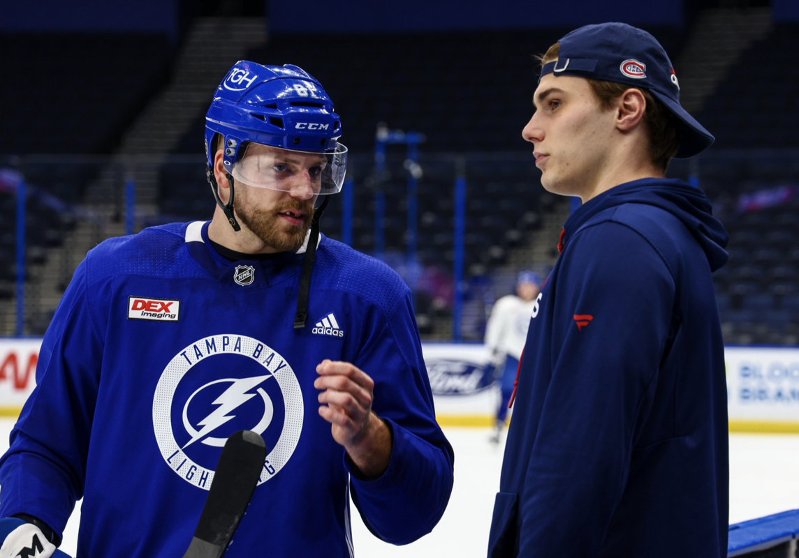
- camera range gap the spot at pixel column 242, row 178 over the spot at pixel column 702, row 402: 0.3 m.
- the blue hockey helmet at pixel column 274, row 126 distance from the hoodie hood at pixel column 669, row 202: 0.6 m.
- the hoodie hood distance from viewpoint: 1.8 m.
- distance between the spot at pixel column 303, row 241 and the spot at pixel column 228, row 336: 0.2 m.
